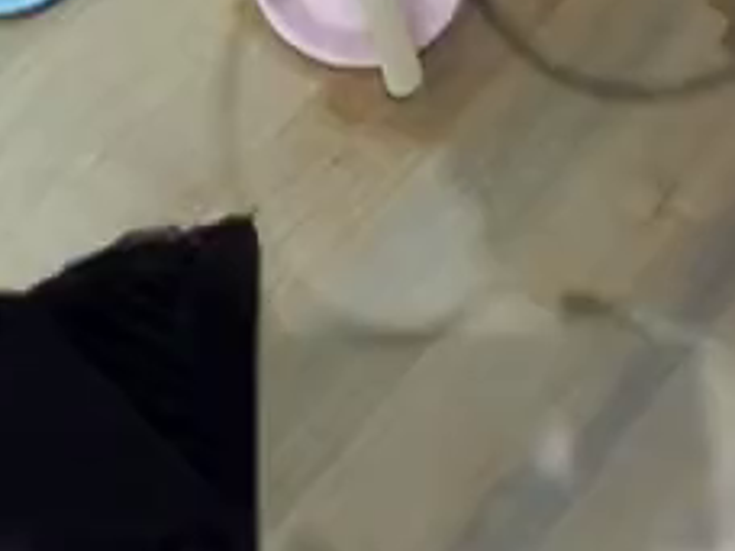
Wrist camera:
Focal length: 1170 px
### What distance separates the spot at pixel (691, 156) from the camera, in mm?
434 mm.

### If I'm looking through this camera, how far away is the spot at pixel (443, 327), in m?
0.417 m.

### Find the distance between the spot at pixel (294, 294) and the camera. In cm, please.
41.4 cm.

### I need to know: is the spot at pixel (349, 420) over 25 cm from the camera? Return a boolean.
True

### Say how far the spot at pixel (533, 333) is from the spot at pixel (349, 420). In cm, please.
7.1 cm.

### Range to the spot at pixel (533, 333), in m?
0.419 m.

